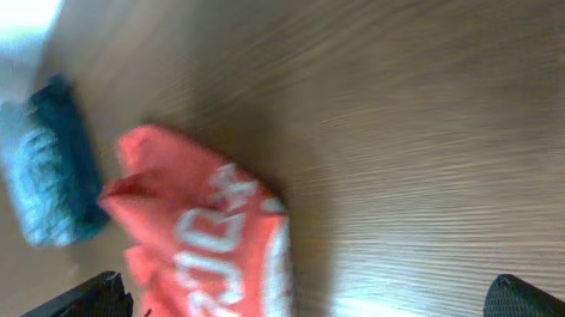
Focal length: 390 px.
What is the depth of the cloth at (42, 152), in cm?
61.8
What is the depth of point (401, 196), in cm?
19.4
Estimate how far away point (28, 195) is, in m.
0.599
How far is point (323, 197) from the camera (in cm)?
23.5
